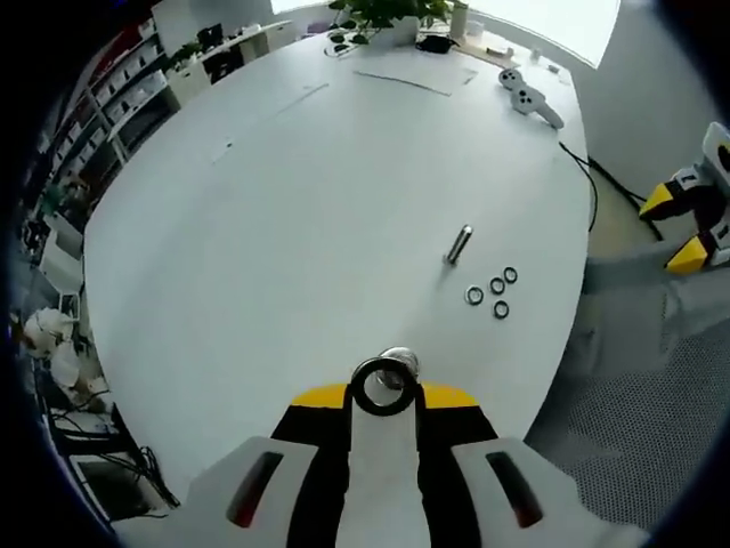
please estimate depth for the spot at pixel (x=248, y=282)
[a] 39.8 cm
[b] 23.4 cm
b
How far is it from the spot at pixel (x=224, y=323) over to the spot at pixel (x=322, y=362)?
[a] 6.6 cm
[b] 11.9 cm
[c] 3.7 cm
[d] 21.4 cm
b
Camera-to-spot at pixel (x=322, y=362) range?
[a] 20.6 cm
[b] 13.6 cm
a
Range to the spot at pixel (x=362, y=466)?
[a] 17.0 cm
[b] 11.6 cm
a
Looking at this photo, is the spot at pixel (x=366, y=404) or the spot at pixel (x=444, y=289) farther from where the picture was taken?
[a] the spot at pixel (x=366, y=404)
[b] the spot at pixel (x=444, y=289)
b
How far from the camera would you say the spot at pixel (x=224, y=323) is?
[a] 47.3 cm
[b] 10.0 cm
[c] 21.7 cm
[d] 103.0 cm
c
